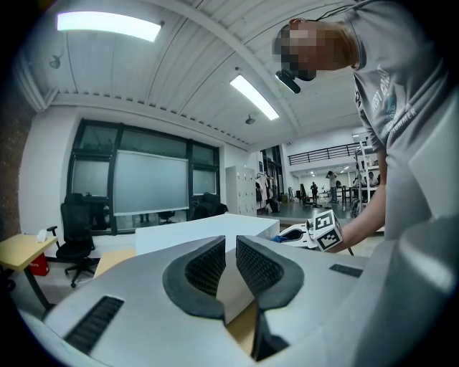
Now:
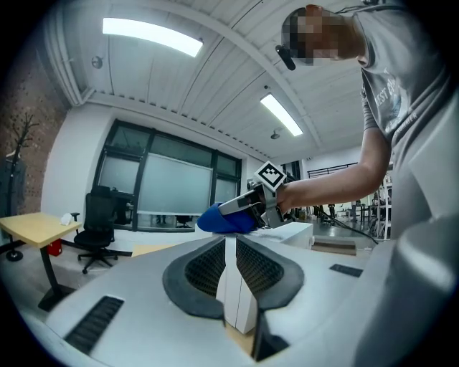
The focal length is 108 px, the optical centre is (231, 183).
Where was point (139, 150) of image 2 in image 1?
[108, 148]
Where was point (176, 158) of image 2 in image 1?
[147, 152]
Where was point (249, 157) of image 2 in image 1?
[227, 144]
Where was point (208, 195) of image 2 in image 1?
[186, 187]
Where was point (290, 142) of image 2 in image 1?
[267, 126]
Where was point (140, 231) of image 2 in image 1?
[120, 234]
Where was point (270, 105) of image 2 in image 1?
[242, 88]
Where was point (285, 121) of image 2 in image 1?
[259, 104]
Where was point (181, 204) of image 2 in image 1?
[158, 201]
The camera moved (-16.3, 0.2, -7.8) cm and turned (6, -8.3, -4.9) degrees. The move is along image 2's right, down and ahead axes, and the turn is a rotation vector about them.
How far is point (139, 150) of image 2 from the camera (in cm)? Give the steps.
Same point in image 1: (108, 148)
Lens distortion: too large to triangulate
Depth ≈ 193.7 cm
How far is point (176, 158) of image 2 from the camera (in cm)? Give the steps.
Same point in image 1: (147, 152)
Lens distortion: too large to triangulate
Depth ≈ 251.4 cm
